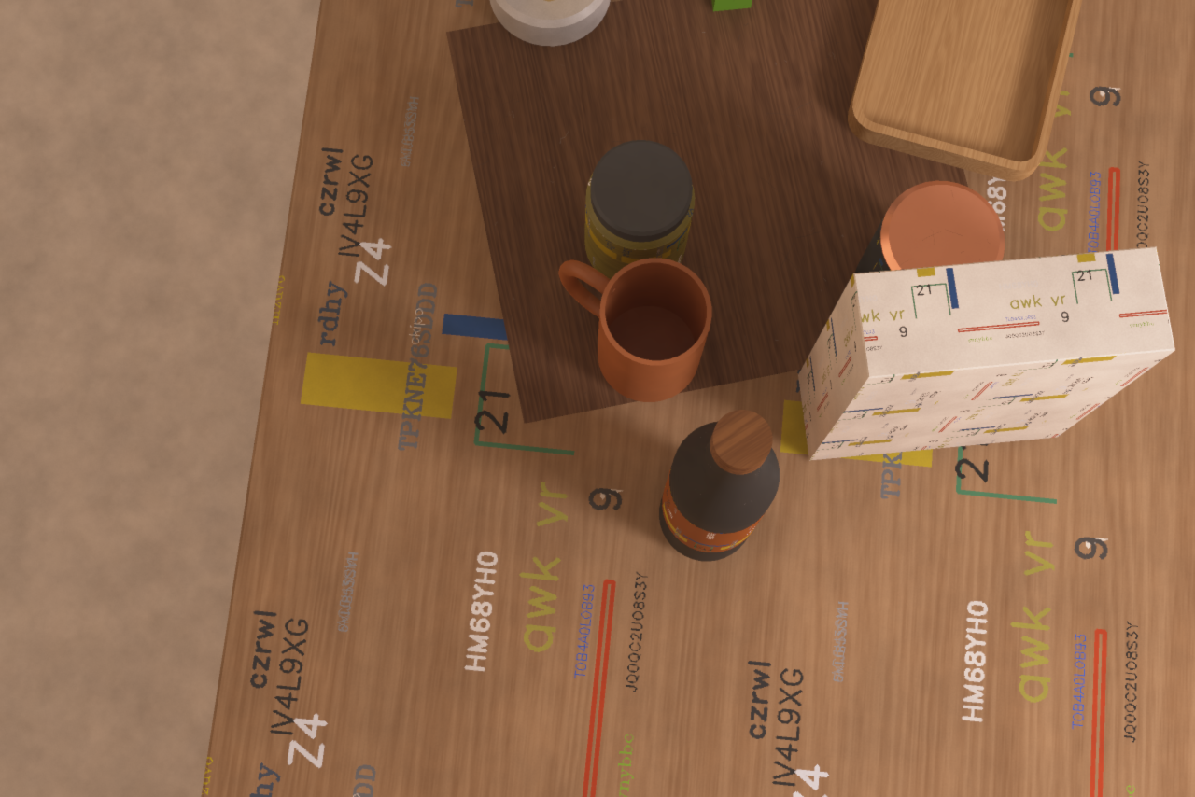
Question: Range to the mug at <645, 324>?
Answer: 43 inches

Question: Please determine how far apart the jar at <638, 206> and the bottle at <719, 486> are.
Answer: 8 inches

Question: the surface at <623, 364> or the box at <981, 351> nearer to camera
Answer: the box at <981, 351>

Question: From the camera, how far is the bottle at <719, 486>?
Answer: 35 inches

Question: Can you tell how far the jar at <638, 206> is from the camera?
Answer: 39 inches

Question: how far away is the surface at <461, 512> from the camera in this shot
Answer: 42 inches

